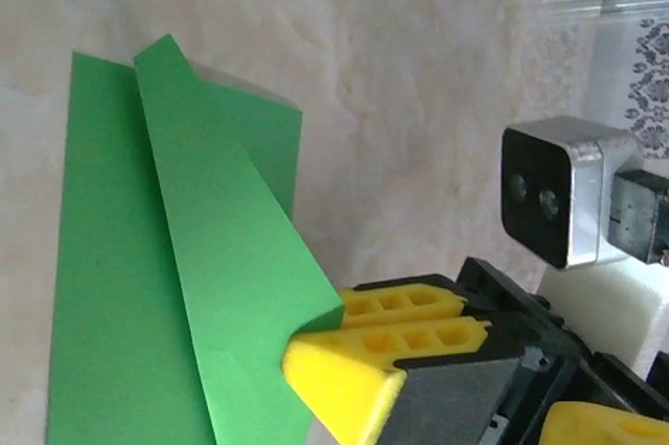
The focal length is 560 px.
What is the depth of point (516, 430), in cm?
17.7
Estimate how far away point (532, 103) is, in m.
0.472
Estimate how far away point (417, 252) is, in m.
0.319
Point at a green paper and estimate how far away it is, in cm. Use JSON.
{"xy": [256, 287], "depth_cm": 17.0}
